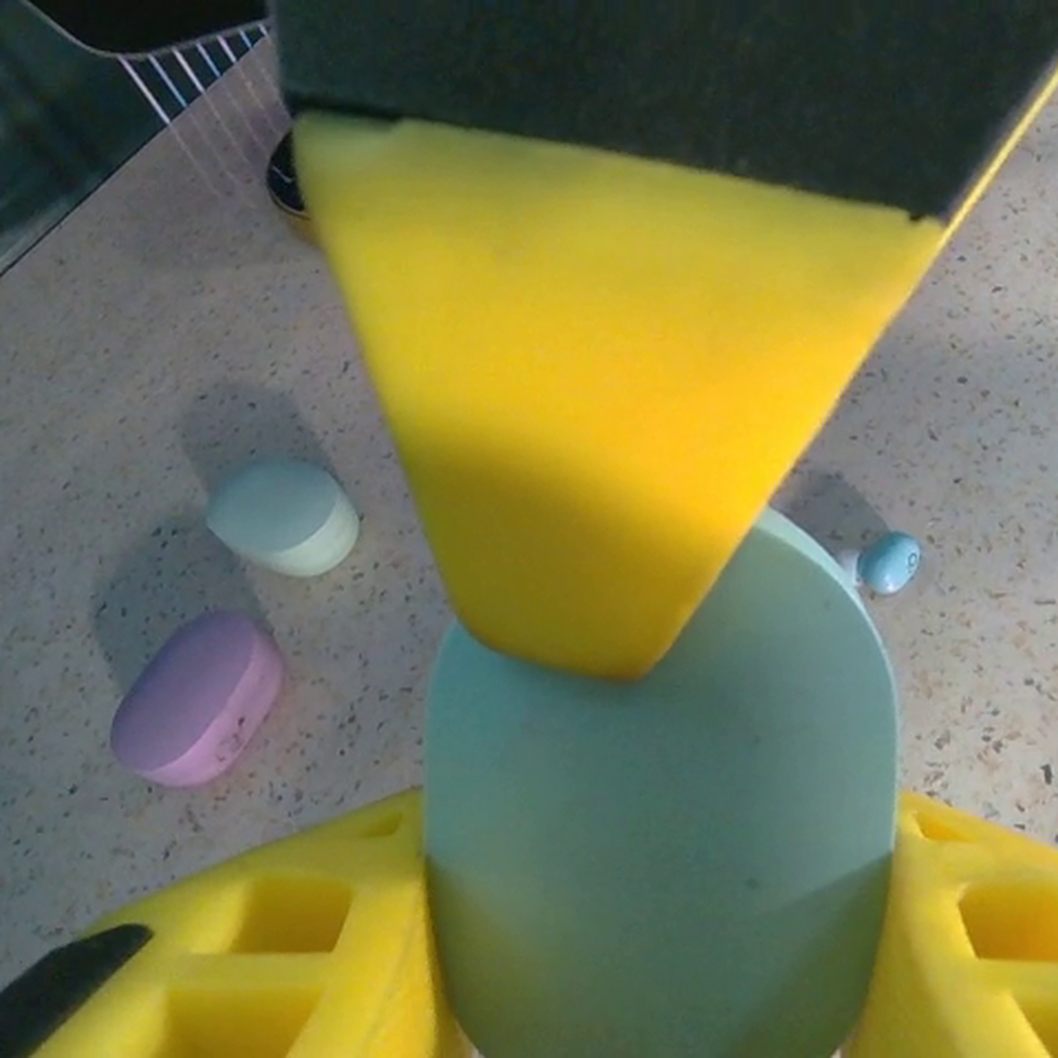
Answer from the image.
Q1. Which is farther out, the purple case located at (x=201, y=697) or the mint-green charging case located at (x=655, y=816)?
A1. The purple case is further.

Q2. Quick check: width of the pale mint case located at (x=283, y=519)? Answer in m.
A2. 0.058 m wide.

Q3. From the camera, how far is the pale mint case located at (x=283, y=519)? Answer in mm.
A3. About 317 mm from the camera.

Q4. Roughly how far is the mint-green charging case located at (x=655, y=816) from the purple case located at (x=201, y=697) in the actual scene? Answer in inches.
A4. Looks like 10.2 in.

